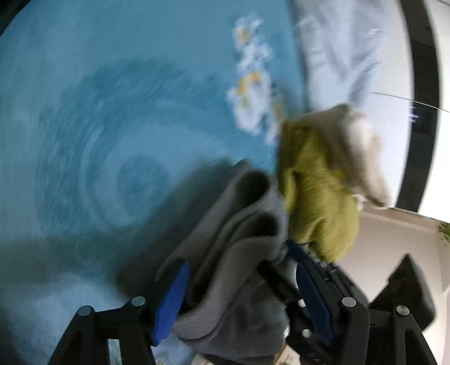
**Question:** Find the distance between the spot at pixel (348, 205) and the camera. (Unit: cm)
**Answer:** 36 cm

**Question:** Quick one: the blue blanket at (109, 127) nearer the lens than the green sweater at (319, 189)? Return a boolean.
**Answer:** True

**Question:** What depth would a depth sensor at the camera report for the spot at pixel (82, 201), in cm?
**Answer:** 10 cm

**Question:** How far does the camera sit from the spot at pixel (288, 243), in cm?
**Answer:** 19 cm

**Question:** Identify whichever of the spot at pixel (238, 89) and the spot at pixel (165, 45) lies farther from the camera.
**Answer:** The spot at pixel (238, 89)

**Question:** Is the camera more than 20 cm away from the spot at pixel (352, 149)? Return a boolean.
**Answer:** True

